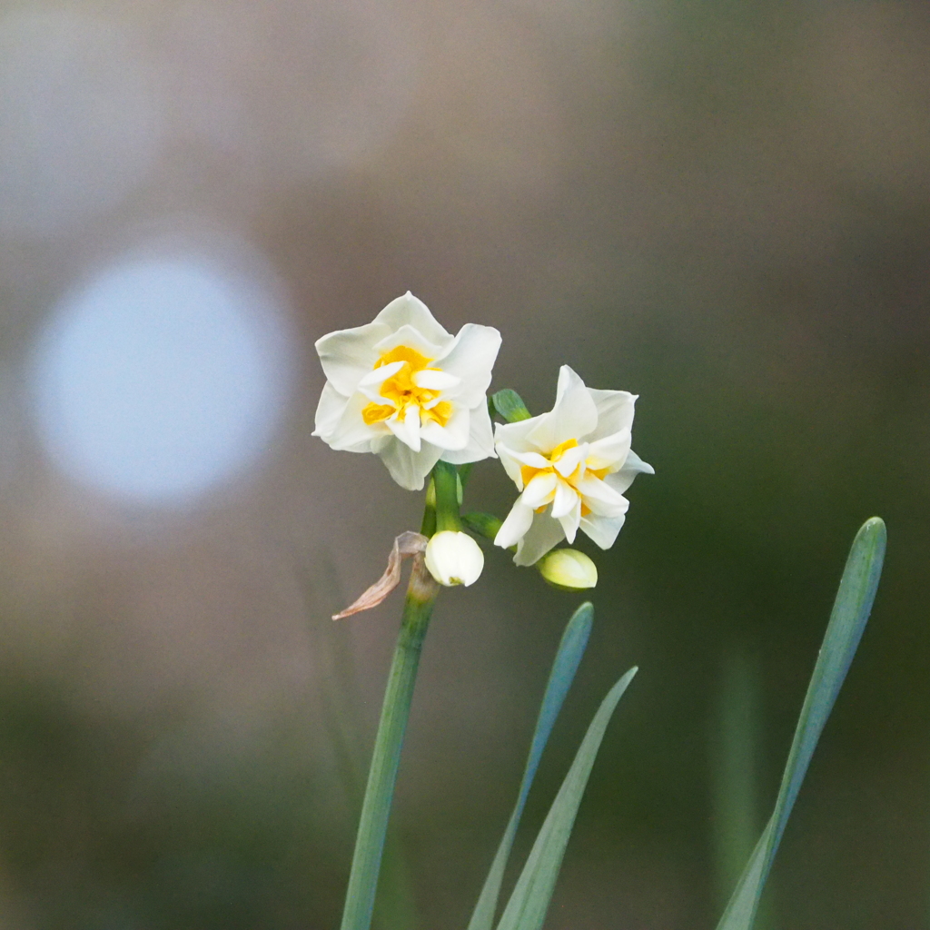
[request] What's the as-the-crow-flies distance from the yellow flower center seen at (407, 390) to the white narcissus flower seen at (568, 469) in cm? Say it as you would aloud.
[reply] Four centimetres.
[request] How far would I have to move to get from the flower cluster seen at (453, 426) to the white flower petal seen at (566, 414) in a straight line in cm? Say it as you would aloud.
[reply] Two centimetres.
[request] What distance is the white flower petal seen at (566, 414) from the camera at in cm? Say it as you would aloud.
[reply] Twenty-four centimetres.
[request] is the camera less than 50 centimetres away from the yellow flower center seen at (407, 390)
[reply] Yep.
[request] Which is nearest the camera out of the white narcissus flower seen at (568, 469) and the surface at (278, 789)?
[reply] The white narcissus flower seen at (568, 469).
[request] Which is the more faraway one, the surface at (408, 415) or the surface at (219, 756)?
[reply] The surface at (219, 756).
